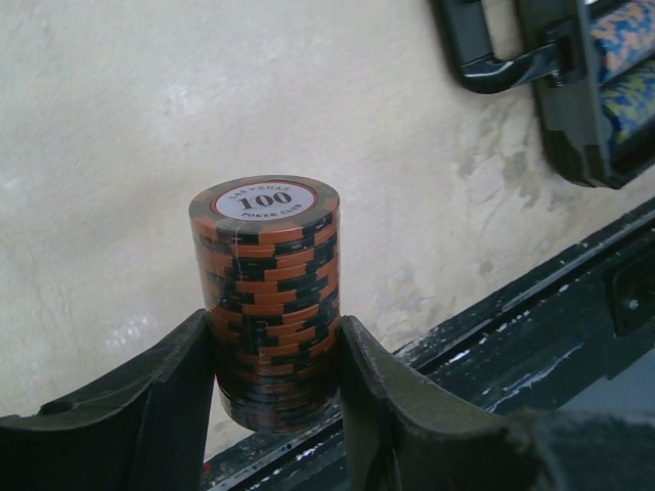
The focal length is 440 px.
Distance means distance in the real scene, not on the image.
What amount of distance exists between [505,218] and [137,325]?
0.268m

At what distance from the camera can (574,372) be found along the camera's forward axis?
1.346 feet

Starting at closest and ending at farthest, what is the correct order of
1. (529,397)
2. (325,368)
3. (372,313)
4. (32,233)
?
(325,368) < (32,233) < (372,313) < (529,397)

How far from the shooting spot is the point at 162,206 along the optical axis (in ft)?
0.760

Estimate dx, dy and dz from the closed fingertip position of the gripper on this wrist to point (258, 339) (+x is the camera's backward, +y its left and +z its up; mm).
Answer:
(35, 2, 1)

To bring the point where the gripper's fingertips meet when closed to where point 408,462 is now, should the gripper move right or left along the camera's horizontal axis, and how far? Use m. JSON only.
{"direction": "right", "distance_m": 0.027}

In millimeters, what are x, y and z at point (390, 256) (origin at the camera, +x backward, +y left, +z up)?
(-303, -42, -7)

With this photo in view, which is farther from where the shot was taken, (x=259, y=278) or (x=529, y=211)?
(x=529, y=211)

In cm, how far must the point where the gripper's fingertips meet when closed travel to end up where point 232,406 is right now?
3.2

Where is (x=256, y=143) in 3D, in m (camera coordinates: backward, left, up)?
(-0.246, 0.040, 0.057)

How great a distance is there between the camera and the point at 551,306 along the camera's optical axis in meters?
0.381

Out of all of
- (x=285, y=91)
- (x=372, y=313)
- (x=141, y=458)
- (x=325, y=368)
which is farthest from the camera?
(x=372, y=313)

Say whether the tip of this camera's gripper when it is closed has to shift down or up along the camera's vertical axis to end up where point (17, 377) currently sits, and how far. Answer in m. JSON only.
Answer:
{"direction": "down", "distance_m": 0.044}

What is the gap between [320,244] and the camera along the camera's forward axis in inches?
4.25

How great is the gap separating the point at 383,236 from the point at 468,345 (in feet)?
0.409

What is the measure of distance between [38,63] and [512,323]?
36.2 cm

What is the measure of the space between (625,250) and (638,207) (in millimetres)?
40

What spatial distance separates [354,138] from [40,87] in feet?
0.550

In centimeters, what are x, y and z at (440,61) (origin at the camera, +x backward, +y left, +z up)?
(-28.4, -7.1, 11.7)

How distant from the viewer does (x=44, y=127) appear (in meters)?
0.200

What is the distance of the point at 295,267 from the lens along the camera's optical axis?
105mm

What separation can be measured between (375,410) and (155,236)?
18.6 cm

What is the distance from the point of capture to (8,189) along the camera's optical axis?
0.200 meters

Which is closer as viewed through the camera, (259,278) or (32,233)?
(259,278)

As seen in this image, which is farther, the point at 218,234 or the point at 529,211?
the point at 529,211

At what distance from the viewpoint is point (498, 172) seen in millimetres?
327

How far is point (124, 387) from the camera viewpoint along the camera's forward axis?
80 mm
